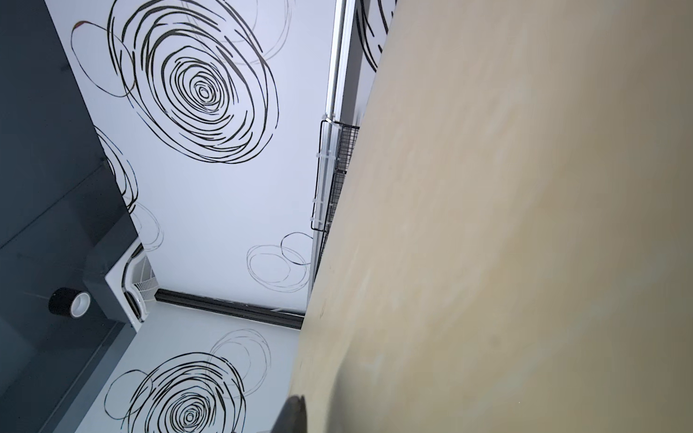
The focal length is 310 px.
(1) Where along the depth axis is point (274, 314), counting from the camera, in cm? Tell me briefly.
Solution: Seen from the camera, point (274, 314) lies at a depth of 102.7 centimetres.
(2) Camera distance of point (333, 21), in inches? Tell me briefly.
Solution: Relative to the camera, point (333, 21) sits at a depth of 20.4 inches.
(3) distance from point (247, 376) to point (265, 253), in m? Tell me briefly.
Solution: The Euclidean distance from point (247, 376) to point (265, 253) measures 0.349 metres.
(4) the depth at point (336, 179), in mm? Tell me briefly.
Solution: Point (336, 179) sits 662 millimetres from the camera.
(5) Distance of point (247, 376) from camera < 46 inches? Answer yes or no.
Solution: yes
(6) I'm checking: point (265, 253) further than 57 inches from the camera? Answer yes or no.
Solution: no
